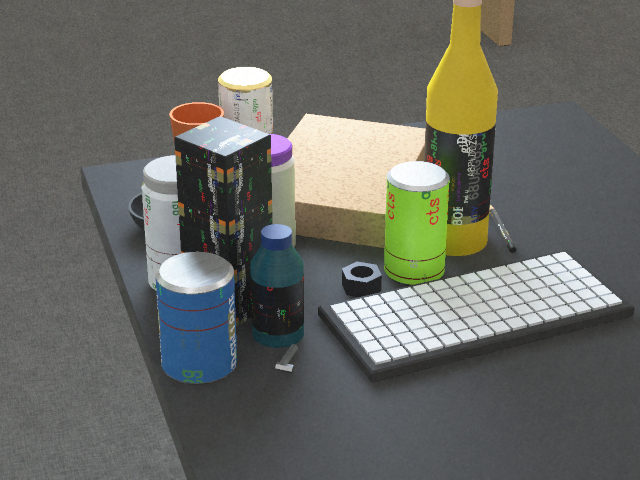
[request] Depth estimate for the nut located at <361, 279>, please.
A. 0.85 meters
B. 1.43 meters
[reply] B
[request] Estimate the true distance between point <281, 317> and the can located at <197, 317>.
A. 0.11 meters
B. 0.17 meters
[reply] A
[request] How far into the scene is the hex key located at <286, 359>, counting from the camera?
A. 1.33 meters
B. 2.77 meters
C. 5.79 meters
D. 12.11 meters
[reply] A
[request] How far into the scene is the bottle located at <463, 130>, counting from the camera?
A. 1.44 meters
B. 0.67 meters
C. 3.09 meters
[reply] A
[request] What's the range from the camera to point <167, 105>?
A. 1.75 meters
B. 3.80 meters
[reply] B
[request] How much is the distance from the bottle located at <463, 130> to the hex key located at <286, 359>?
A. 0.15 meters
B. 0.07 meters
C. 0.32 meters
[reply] C
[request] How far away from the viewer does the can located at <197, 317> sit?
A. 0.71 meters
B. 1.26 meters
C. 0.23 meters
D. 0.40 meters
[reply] B
